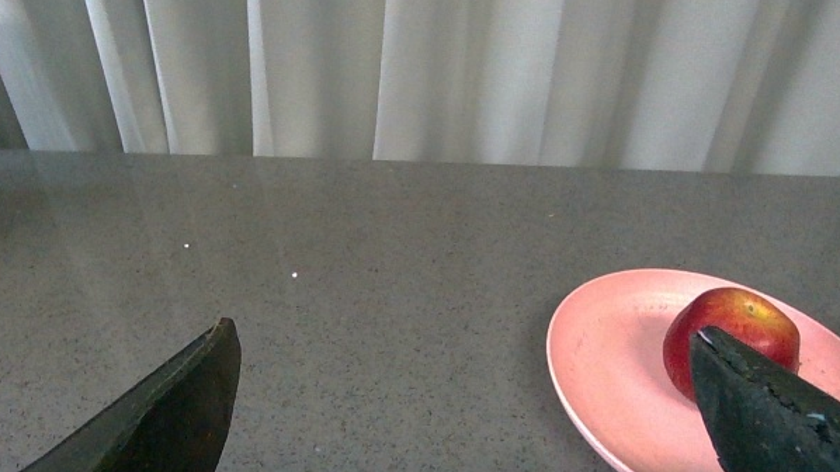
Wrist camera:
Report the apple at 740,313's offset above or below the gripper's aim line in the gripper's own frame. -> down by 15.8 cm
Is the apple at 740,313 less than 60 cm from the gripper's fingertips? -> yes
